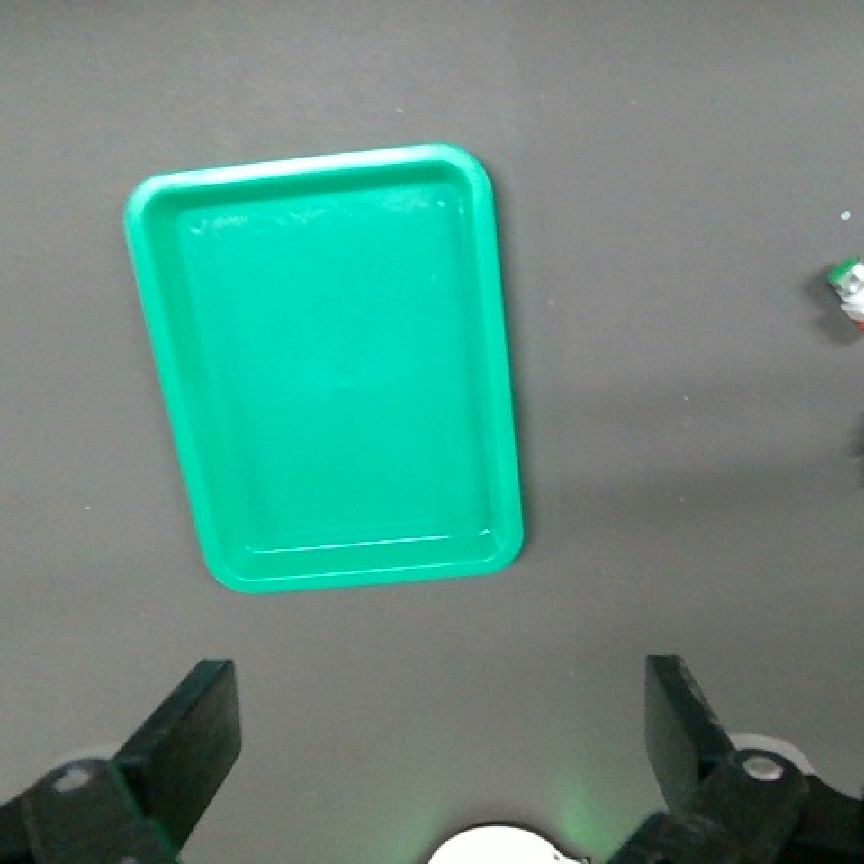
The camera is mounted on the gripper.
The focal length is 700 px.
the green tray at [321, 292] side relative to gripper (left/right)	left
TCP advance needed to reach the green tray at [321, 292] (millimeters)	385
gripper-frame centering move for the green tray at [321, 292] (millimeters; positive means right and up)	[-118, 142]
